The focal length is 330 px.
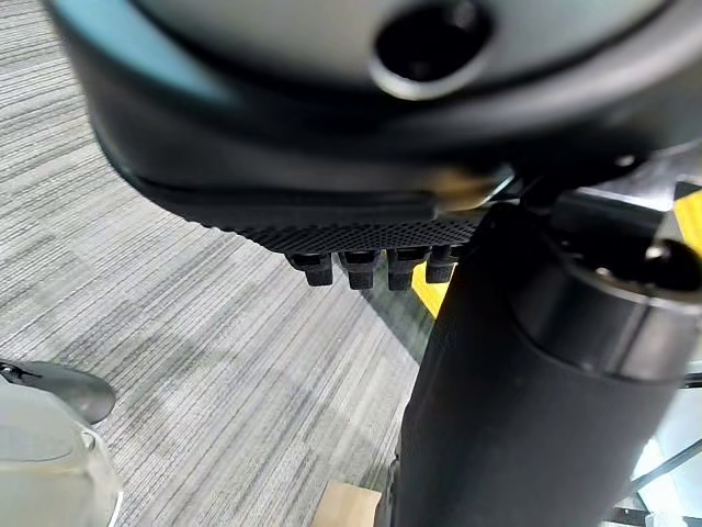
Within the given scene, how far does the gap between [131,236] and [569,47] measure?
605 millimetres

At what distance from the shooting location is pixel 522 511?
2.69 inches

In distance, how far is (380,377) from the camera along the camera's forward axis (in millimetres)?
780

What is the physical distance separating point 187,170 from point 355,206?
0.098 ft

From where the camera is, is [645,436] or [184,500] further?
[184,500]

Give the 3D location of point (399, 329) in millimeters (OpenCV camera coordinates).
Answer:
(86, 137, 868)

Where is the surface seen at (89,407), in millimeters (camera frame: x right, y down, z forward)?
(-355, 167, 425)

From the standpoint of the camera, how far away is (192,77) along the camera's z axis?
0.044 m

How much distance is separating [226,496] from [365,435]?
295mm

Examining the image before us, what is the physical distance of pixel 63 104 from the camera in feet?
1.613

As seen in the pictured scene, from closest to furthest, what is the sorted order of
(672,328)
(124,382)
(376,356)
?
1. (672,328)
2. (124,382)
3. (376,356)

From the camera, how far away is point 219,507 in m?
0.495

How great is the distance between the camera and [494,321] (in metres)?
0.062

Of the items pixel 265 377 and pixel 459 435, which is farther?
pixel 265 377

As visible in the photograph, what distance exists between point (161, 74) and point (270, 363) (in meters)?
0.607

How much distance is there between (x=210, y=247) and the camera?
0.583 meters

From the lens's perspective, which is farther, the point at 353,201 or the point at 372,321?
the point at 372,321

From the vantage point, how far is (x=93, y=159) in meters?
0.500

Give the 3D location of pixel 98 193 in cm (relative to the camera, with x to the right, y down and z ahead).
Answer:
(-39.8, -12.4, 49.3)

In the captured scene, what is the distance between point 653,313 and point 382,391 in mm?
772

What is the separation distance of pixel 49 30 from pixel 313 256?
27.80 inches

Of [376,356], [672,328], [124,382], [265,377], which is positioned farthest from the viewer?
[376,356]

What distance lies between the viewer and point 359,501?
1.855ft
